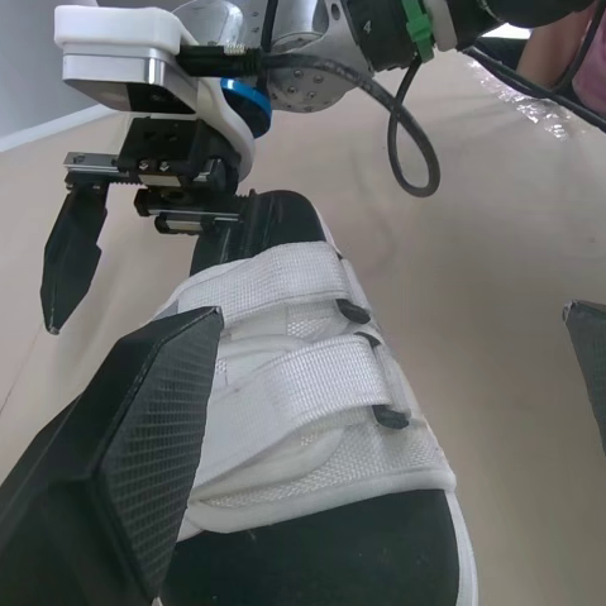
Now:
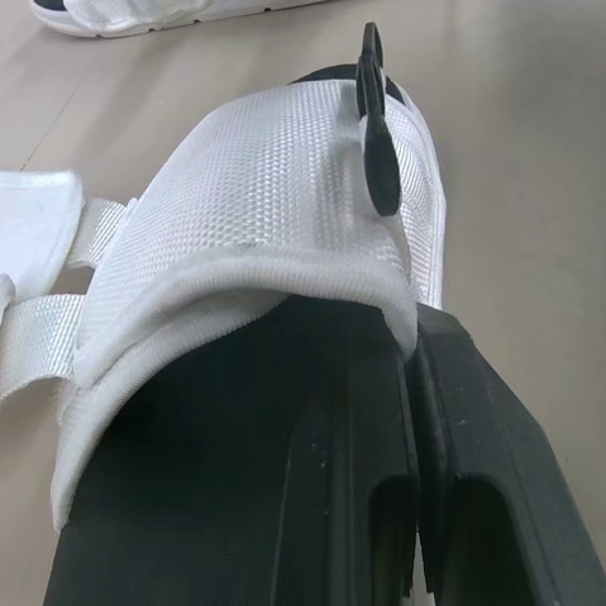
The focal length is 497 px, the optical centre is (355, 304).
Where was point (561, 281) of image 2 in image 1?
[517, 416]
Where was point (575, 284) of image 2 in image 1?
[528, 416]
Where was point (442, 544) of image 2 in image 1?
on the gripper
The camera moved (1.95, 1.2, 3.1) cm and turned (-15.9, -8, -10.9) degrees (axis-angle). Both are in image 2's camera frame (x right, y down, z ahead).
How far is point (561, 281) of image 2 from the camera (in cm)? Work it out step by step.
In image 1: (517, 416)
Lens distortion: small
Corrected for the turn = (517, 416) rotated by (15.9, 8, 10.9) degrees = (579, 315)
Disparity in y = 315 − 281 = 34 px
Pixels from centre = 315 − 304 = 11 px
Depth = (focal length × move down − pixels from centre × move ahead) / disparity = (497 × 1.2 − 11 × 3.1) / 34 = (596.4 − 34.1) / 34 = 562.3 / 34 = 16.5 cm
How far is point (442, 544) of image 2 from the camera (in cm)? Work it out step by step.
In image 1: it moves with the camera, so can't triangulate
Depth by eye ≈ 6.2 cm
